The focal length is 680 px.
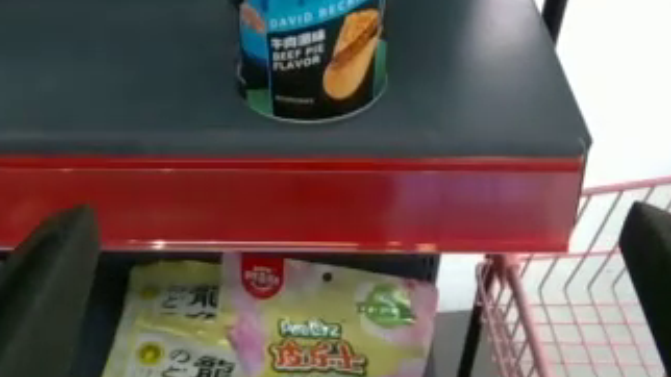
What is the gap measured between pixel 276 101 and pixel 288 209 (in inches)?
1.70

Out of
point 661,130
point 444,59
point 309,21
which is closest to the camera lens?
point 309,21

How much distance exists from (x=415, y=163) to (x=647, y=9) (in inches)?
93.65

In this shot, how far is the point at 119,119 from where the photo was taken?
28.2cm

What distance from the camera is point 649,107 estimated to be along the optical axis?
1985 millimetres

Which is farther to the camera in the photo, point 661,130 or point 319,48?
point 661,130

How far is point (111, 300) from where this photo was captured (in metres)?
0.72

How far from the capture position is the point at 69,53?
1.073ft

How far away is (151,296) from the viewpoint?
70.8cm

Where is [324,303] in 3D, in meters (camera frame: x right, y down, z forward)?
(-0.010, 0.088, 0.517)

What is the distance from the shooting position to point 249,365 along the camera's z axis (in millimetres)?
551

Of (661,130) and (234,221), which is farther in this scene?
(661,130)

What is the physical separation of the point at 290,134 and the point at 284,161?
11 mm

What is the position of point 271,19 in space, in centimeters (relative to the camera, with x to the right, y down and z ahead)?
(-2.3, -6.0, 25.0)

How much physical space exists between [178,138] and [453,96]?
0.12 meters

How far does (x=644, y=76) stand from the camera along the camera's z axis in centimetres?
209.2

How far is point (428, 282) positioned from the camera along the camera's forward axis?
52.4 cm

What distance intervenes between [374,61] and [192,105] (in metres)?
0.08

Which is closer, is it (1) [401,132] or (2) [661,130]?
(1) [401,132]

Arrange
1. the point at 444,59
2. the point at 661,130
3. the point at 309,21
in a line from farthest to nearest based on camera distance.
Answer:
the point at 661,130, the point at 444,59, the point at 309,21

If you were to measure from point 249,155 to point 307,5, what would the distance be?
6.1 centimetres

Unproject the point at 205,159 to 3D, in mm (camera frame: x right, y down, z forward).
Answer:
(-52, -11, 270)

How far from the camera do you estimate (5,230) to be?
278 millimetres
